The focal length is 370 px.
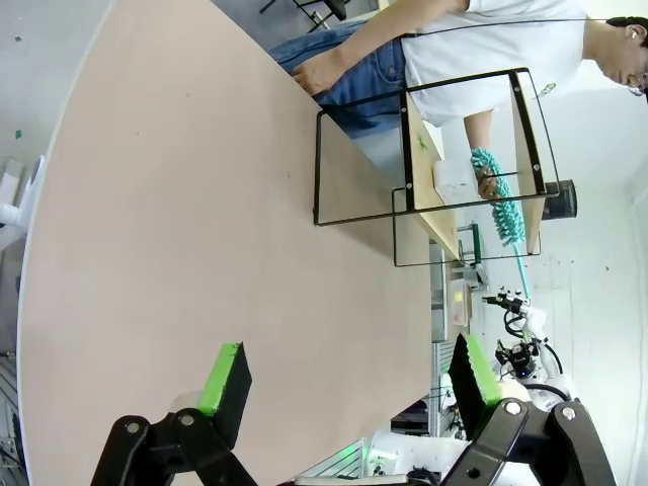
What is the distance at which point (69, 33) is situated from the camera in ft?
3.044

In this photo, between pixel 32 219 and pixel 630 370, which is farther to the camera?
pixel 630 370

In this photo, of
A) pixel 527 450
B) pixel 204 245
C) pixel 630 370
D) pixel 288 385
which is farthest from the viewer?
pixel 630 370

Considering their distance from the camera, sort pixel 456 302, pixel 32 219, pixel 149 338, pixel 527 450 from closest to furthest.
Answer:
pixel 527 450 → pixel 32 219 → pixel 149 338 → pixel 456 302

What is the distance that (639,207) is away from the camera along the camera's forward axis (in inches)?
99.10

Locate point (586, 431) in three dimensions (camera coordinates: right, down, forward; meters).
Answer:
(0.072, 0.050, 0.073)

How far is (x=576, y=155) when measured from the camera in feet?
8.041

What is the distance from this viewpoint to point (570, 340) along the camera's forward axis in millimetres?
2780

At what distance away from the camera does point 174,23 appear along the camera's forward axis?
330 millimetres

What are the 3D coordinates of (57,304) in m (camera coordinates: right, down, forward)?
(-0.195, 0.041, 0.216)

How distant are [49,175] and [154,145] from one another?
114mm

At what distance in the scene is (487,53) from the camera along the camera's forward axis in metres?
0.670

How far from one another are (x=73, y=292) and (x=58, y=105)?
1.106 metres

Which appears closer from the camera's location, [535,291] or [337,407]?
[337,407]

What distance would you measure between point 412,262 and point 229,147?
758 mm

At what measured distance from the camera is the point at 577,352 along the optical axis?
2.724m

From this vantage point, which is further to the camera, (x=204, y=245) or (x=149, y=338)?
(x=204, y=245)

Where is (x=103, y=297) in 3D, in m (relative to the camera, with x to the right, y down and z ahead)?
(-0.175, 0.039, 0.253)

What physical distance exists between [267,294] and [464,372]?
0.350 meters

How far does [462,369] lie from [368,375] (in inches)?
24.24

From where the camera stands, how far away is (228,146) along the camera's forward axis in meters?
0.405

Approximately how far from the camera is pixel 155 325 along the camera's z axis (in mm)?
296

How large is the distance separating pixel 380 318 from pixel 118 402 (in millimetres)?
606
